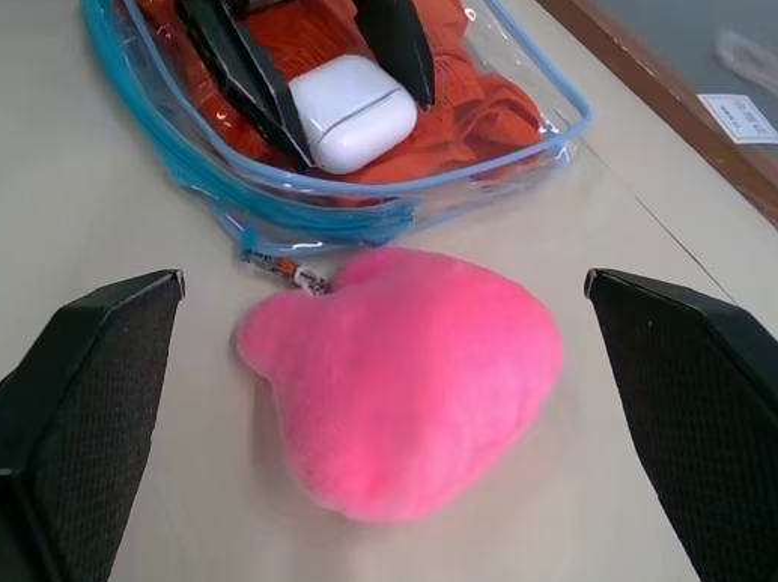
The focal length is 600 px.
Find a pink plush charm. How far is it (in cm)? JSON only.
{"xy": [408, 375], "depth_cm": 15.5}
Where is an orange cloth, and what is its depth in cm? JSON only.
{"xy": [482, 119], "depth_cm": 26.9}
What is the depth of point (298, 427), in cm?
15.9
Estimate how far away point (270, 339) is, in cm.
18.7
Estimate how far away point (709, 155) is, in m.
0.34
